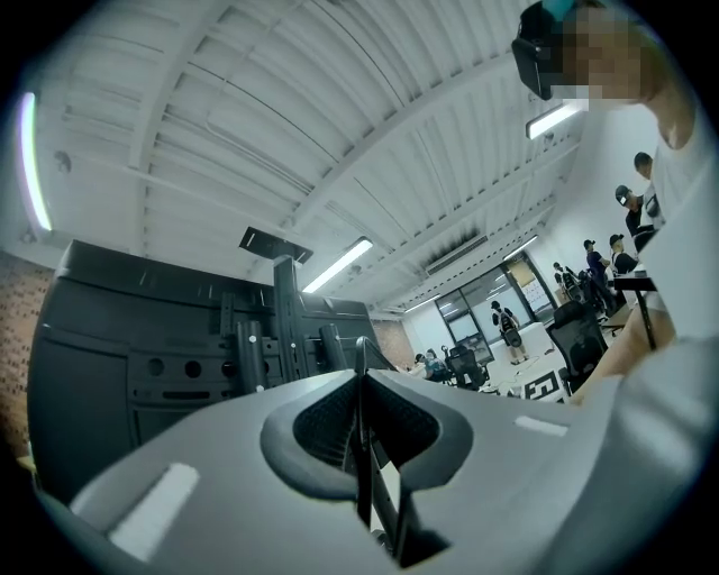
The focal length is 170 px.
Of the spot at (453,362) and the spot at (506,231), the shallower in depth is the spot at (453,362).
Between the spot at (473,280) and the spot at (322,251), the nearer to the camera turns out to be the spot at (322,251).
The range from the camera to the spot at (487,352) is 418 centimeters.
Relative to the camera, the spot at (479,235) sits at a depth of 272 centimeters.
The z-distance from the camera to the spot at (507,277) is 422 centimeters.
